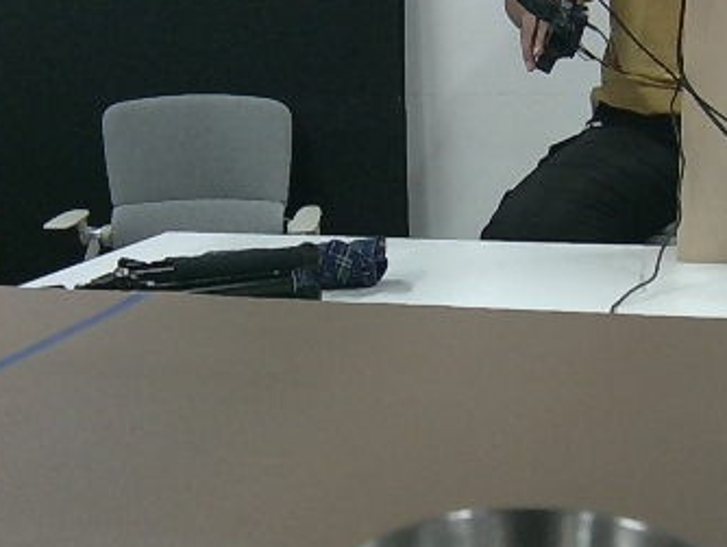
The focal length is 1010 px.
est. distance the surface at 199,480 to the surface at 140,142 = 210.8 cm.
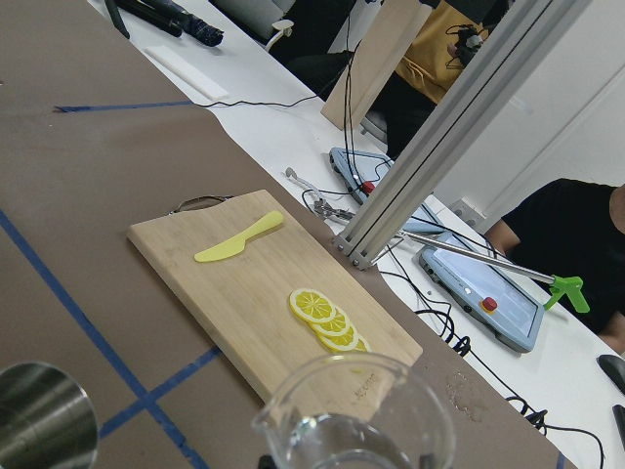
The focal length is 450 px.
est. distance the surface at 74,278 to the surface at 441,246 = 78.0 cm.
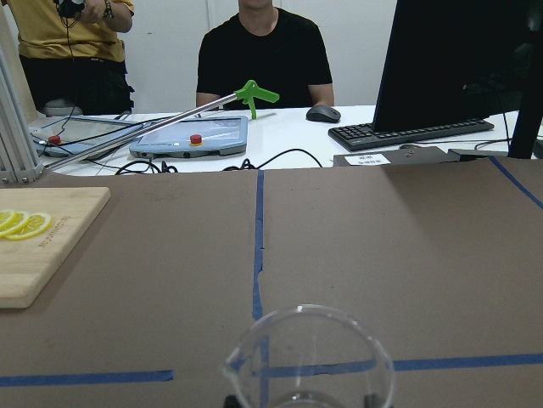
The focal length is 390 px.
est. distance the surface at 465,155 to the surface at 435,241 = 42.9 cm.
